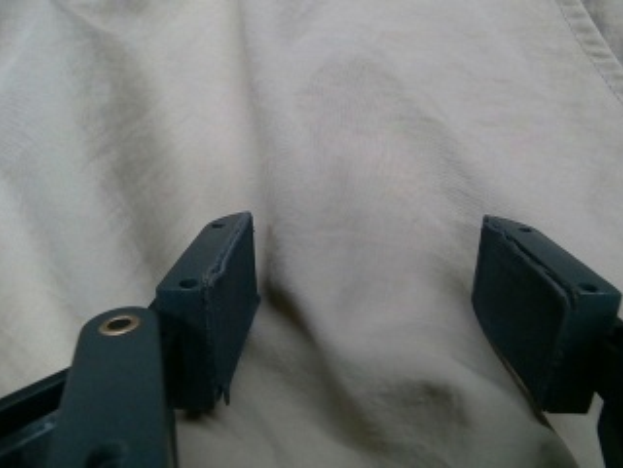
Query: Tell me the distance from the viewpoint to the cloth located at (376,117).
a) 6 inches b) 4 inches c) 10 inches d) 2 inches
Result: a) 6 inches
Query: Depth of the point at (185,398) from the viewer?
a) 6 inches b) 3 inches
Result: b) 3 inches
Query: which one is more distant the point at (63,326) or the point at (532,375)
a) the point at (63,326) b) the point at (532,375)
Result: a) the point at (63,326)
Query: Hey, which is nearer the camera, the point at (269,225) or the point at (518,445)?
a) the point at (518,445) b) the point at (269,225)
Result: a) the point at (518,445)
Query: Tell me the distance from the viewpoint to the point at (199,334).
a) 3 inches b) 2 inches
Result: a) 3 inches
